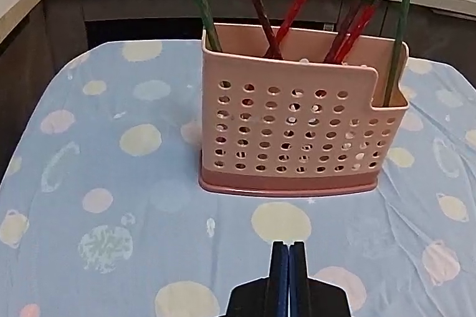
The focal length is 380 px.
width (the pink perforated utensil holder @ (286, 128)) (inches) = 7.0
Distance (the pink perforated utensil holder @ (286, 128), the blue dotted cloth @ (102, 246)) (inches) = 7.5
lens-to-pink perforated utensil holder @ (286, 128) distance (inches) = 12.7
